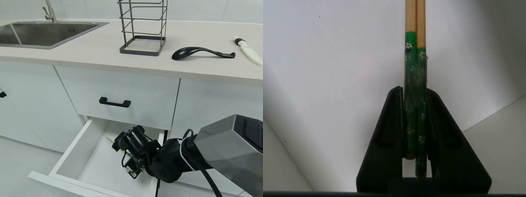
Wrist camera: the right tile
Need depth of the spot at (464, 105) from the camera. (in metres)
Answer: 0.207 m.
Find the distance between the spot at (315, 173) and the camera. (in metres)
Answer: 0.212 m.
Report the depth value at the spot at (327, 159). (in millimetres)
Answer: 217 mm.
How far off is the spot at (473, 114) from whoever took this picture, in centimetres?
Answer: 21.2 cm.
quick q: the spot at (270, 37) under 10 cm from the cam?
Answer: No.
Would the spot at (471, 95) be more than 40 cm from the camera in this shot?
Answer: No.
